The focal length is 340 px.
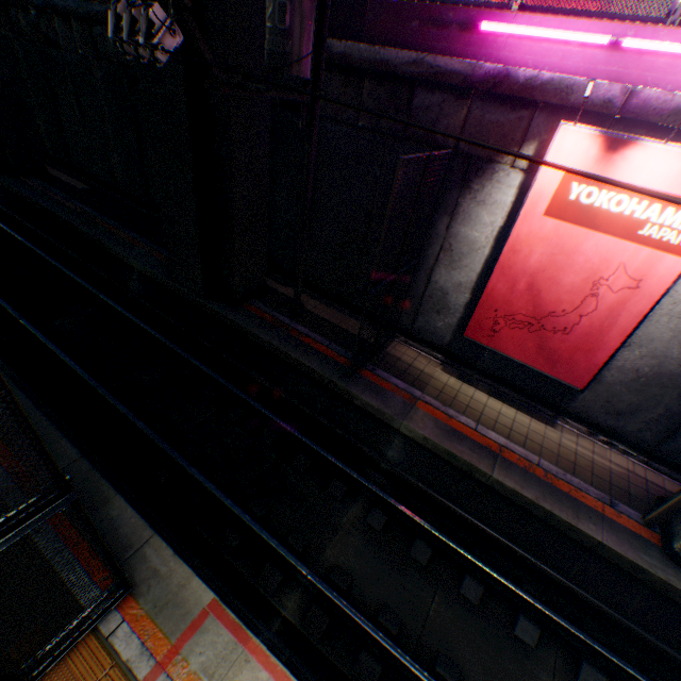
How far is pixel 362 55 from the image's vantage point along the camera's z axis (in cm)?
709

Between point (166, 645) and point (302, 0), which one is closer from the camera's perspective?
point (166, 645)

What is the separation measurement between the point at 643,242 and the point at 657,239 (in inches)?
6.6

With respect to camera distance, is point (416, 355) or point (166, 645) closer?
point (166, 645)

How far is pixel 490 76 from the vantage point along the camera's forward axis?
6.10 meters

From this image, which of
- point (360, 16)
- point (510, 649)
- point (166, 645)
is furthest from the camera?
point (360, 16)

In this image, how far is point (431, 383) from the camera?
28.3 feet

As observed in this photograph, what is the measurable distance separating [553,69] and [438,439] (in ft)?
23.6

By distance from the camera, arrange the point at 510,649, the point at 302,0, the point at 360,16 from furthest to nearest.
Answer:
the point at 360,16 > the point at 510,649 > the point at 302,0

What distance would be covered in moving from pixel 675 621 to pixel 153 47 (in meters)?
11.6

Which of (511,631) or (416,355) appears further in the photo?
(416,355)

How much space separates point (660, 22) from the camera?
544 centimetres

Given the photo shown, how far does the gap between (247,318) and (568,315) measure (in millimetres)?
7663

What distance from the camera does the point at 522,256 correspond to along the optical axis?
6.66 m

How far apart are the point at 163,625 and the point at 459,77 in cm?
981

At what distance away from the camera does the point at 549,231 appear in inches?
245

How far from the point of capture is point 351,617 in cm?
549

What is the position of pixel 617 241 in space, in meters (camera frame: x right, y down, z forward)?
(4.68, -1.68, 5.75)

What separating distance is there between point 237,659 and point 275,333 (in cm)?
654

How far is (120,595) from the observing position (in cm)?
436

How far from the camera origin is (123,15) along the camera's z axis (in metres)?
4.06

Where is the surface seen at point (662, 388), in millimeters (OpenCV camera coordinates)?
(6529, 982, 6906)

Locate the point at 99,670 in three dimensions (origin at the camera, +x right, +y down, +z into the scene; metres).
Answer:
(-2.75, 3.77, 3.88)
